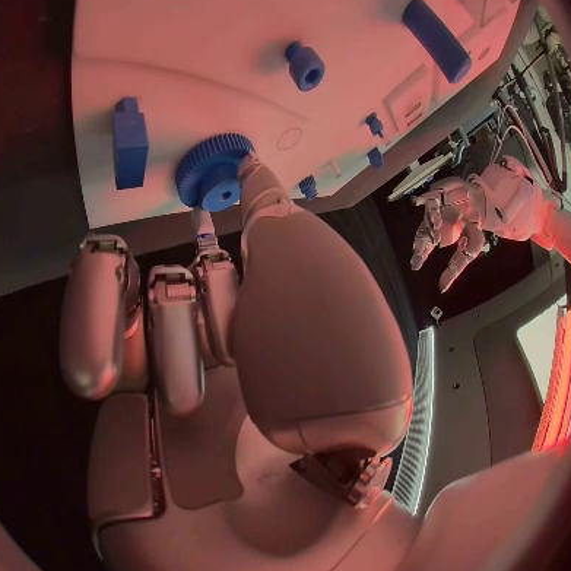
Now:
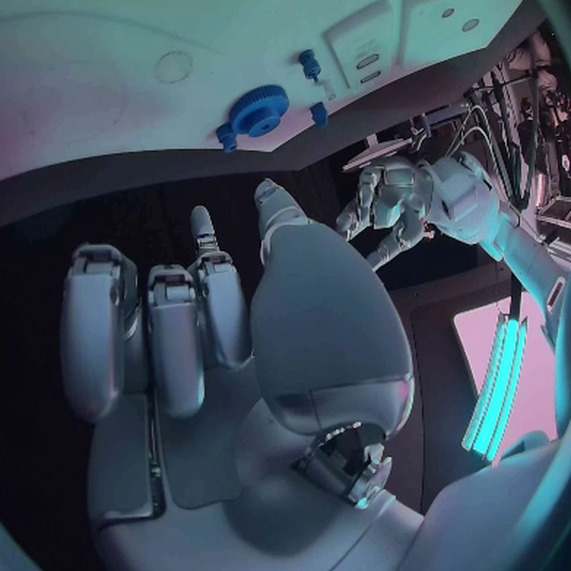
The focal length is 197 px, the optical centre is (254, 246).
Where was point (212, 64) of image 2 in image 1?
[313, 135]
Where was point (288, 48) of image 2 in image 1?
[361, 115]
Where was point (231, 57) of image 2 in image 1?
[325, 128]
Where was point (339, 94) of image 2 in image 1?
[392, 138]
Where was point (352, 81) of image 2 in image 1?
[401, 126]
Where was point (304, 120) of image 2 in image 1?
[362, 164]
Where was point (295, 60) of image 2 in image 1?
[363, 122]
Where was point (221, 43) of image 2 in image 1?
[322, 120]
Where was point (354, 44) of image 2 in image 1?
[403, 101]
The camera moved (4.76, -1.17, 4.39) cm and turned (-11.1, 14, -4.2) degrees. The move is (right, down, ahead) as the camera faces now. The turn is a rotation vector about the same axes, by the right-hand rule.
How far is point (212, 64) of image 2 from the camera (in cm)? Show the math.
Match in image 1: (313, 135)
Lens distortion: too large to triangulate
Depth ≈ 10.5 cm
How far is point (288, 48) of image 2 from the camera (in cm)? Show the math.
Match in image 1: (361, 115)
Lens distortion: too large to triangulate
Depth ≈ 11.3 cm
